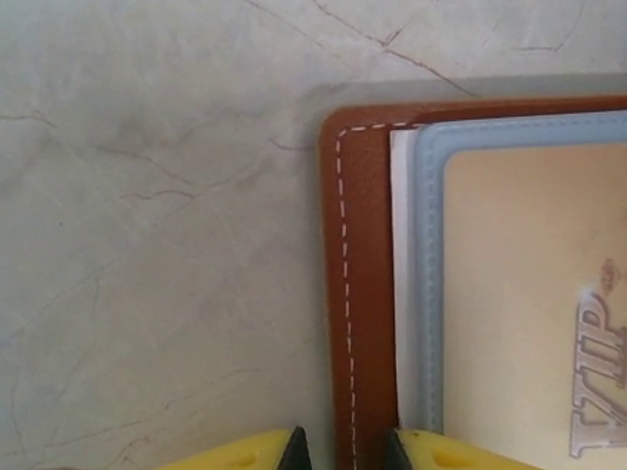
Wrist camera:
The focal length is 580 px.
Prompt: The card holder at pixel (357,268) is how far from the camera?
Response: 0.087 m or so.

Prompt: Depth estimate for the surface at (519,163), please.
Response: It's 0.084 m away.

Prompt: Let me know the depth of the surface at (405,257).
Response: Close to 0.086 m.

